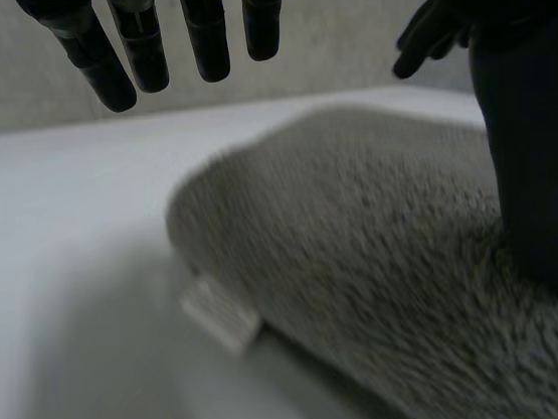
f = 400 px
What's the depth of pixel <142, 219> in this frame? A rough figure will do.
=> Roughly 30 centimeters.
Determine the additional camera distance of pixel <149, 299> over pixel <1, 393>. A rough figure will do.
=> Roughly 5 centimeters.
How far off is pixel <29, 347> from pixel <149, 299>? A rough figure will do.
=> Roughly 6 centimeters.
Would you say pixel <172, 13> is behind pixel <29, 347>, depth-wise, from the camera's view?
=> Yes
